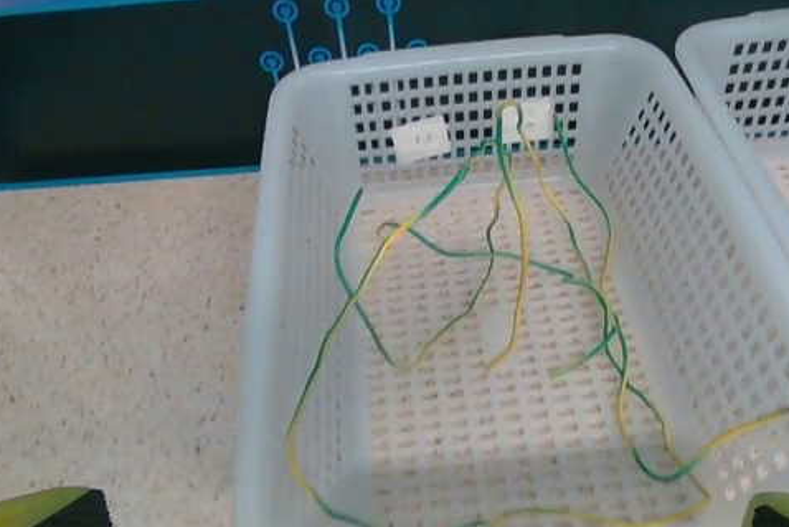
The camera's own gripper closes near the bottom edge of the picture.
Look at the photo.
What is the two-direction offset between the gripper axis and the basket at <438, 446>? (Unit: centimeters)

1.0 right, then 17.7 down

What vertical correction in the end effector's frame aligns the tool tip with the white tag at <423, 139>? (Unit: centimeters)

4.5 down

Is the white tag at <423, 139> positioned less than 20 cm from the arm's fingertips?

no

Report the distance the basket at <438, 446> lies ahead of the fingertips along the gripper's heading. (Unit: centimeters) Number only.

22.1

